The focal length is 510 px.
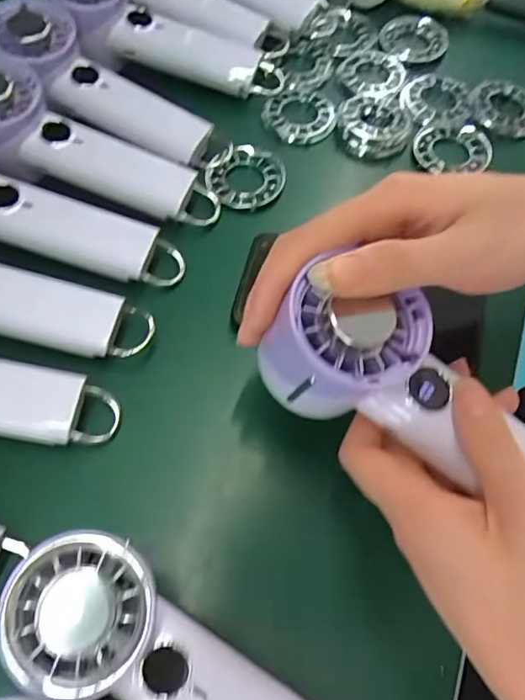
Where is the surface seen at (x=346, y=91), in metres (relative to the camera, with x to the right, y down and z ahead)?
(0.070, -0.217, 0.441)

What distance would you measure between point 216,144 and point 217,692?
0.354m

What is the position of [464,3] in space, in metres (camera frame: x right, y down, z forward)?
(0.186, -0.319, 0.491)

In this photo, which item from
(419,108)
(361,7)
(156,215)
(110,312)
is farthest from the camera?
(361,7)

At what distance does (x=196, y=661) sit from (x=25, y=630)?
0.074 m

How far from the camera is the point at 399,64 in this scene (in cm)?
46.0

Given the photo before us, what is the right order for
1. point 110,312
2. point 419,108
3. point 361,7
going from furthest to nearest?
point 361,7, point 419,108, point 110,312

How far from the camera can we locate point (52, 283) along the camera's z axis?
0.311m

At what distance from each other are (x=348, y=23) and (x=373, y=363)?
41.0cm

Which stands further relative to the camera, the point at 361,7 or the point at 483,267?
the point at 361,7

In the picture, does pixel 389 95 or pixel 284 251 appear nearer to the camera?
pixel 284 251

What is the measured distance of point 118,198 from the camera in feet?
1.177

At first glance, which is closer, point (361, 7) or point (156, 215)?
point (156, 215)

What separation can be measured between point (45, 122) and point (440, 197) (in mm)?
280

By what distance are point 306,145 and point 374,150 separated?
54mm

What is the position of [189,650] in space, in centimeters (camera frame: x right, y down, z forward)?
(-3.2, 13.3, 22.0)

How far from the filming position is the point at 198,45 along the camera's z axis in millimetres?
418

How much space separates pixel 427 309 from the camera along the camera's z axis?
22.6cm

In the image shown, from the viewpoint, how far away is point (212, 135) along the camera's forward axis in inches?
15.34

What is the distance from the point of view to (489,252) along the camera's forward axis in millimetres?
203

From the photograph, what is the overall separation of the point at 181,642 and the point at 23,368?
0.171m

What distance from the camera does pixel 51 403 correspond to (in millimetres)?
284

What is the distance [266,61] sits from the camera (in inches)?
17.32
